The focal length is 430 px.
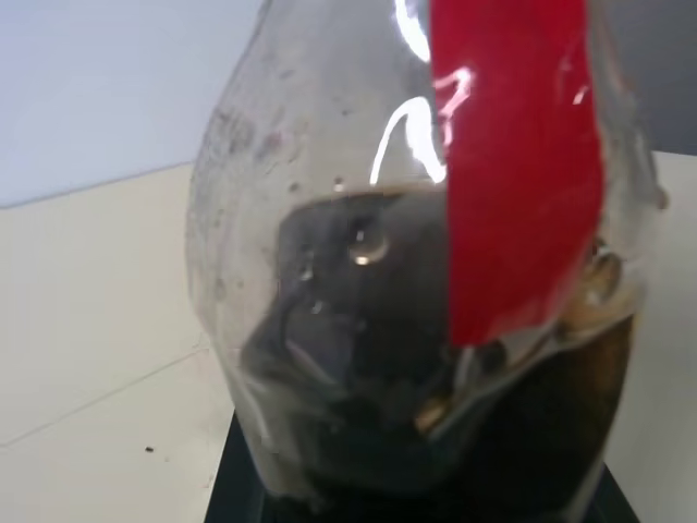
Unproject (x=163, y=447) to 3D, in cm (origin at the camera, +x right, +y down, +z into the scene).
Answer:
(-7.9, 7.9, 18.3)

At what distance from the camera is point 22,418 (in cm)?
19.8

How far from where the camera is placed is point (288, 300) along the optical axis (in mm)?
121

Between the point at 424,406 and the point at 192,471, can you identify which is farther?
the point at 192,471

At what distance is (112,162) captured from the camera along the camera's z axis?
0.520 meters

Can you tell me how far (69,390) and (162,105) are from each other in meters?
0.427

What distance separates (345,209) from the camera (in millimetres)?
156

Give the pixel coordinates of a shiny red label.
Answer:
(511,173)

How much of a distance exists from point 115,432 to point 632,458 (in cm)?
21.6

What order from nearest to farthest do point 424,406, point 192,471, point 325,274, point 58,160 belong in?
point 424,406
point 325,274
point 192,471
point 58,160

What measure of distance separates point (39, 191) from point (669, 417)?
582mm

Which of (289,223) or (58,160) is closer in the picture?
(289,223)

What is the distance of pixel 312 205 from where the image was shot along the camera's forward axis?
161 mm

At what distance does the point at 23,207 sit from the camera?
0.448 metres

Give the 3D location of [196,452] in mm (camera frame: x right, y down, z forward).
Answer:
(-64, 79, 180)

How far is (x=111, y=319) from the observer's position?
10.43 inches

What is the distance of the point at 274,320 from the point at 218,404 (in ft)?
0.338

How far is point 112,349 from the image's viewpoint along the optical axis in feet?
0.790
